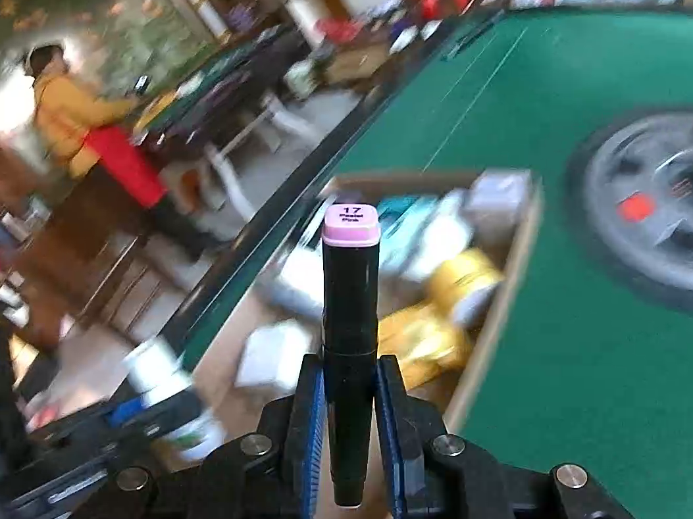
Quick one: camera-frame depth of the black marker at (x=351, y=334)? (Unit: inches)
4.0 inches
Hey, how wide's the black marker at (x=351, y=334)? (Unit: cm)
1.4 centimeters
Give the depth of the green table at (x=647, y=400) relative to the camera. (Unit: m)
0.165 meters
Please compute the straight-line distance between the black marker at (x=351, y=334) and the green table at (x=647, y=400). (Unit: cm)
18.4 centimeters
